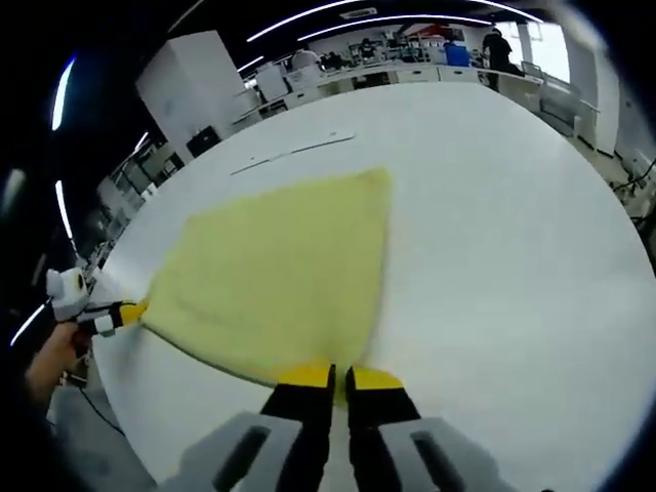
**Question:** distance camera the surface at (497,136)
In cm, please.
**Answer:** Around 21.9 centimeters.

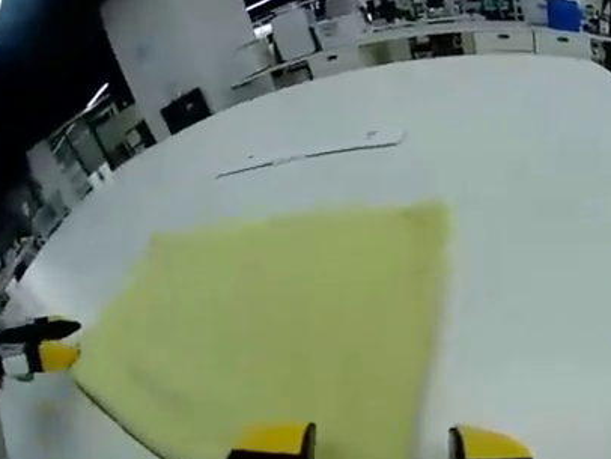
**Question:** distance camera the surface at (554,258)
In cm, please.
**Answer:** Around 15.0 centimeters.

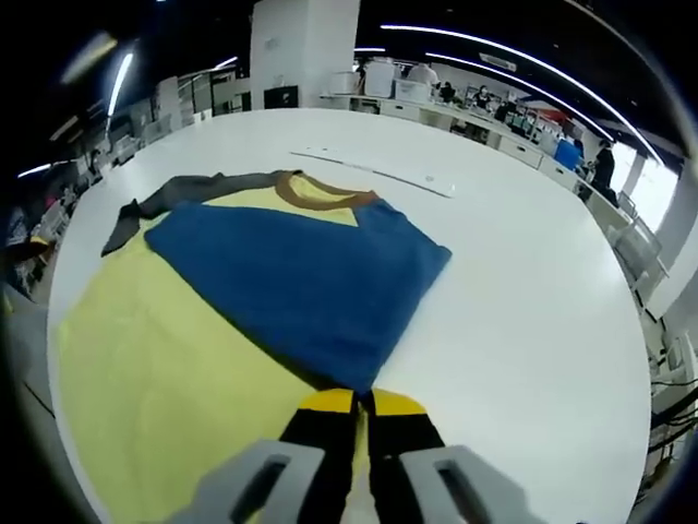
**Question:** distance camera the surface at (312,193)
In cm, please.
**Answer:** Around 24.9 centimeters.

